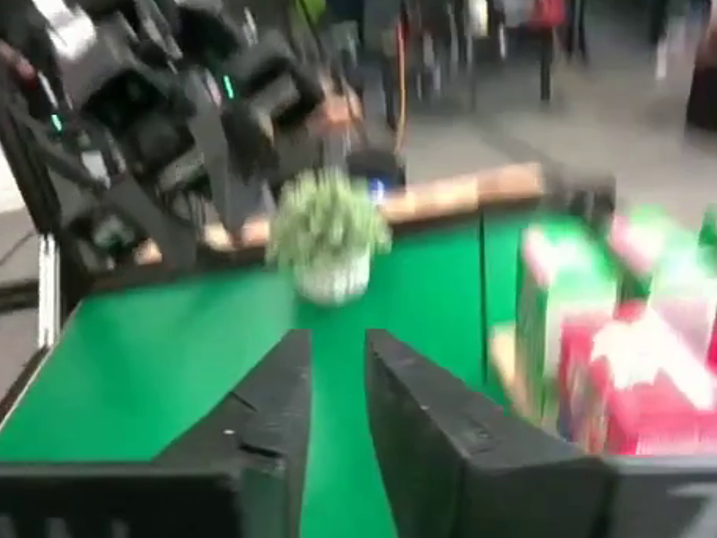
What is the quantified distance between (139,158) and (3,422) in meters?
0.31

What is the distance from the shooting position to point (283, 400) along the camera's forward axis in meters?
0.07

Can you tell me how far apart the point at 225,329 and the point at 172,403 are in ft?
0.34

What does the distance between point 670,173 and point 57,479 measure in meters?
2.75

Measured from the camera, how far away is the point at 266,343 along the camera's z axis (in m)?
0.48

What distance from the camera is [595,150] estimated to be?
270.0cm

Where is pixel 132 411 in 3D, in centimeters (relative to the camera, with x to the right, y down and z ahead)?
(-19.6, 12.3, 42.4)

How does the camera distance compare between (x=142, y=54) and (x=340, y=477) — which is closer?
(x=142, y=54)

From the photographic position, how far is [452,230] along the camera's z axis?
0.63 m

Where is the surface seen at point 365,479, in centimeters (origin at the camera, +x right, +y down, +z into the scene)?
(0.4, 14.3, 35.2)

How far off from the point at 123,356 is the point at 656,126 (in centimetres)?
307.7

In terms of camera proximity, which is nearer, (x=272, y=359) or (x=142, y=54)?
(x=272, y=359)

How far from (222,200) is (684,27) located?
4670mm

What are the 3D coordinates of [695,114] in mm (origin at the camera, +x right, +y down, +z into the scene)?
(1726, -800, 2852)

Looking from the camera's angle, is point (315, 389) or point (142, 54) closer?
point (142, 54)

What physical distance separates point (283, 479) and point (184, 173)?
0.25 metres

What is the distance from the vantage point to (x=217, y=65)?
270 millimetres

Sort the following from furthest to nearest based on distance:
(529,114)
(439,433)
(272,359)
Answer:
(529,114) > (272,359) > (439,433)

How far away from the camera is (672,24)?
3.95 metres

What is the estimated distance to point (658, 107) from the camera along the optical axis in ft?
10.11

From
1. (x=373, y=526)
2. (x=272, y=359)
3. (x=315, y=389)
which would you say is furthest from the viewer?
(x=315, y=389)

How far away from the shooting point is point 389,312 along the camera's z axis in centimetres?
50.6

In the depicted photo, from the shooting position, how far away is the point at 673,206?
7.007ft
